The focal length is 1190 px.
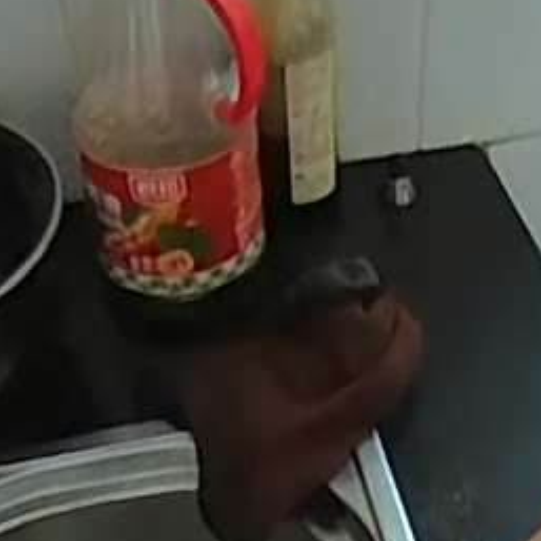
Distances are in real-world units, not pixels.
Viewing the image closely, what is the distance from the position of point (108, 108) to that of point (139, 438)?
205 millimetres

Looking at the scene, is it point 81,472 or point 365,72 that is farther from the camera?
point 365,72

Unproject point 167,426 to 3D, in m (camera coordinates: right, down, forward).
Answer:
(-0.063, 0.095, 0.723)

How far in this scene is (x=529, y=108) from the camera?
0.96m

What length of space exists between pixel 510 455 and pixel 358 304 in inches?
5.00

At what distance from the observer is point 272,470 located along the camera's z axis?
2.241ft

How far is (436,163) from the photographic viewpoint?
94.0cm

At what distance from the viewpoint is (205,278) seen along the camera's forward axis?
2.522 ft

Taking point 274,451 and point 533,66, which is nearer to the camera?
point 274,451

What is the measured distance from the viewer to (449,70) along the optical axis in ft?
2.95

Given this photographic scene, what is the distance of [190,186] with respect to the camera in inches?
28.30

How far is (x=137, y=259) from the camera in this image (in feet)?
2.46

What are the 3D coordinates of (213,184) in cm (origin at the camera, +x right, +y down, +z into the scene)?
(-3.4, -5.1, 72.9)

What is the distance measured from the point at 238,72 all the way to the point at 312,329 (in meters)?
0.15

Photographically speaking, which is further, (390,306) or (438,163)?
(438,163)

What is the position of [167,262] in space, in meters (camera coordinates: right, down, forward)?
(-0.064, -0.005, 0.752)

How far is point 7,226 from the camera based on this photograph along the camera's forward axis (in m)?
0.83

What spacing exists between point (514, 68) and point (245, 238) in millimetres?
295

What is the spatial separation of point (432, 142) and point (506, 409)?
28.4 cm

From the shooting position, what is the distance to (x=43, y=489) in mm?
703

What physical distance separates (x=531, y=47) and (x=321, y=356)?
376 mm
